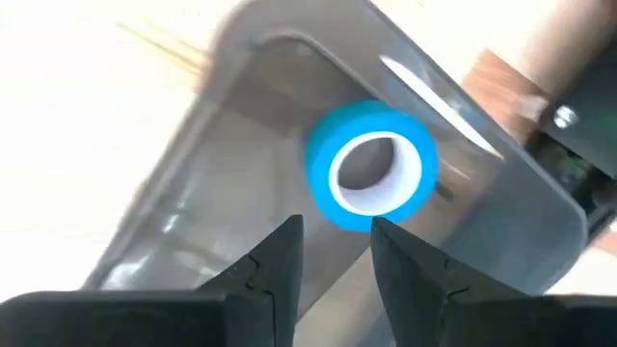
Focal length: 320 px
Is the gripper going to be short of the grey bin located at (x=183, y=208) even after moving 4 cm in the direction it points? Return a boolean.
true
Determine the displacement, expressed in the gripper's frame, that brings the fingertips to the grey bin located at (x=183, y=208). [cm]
8.3 cm to the left, 2.5 cm down, 6.7 cm forward
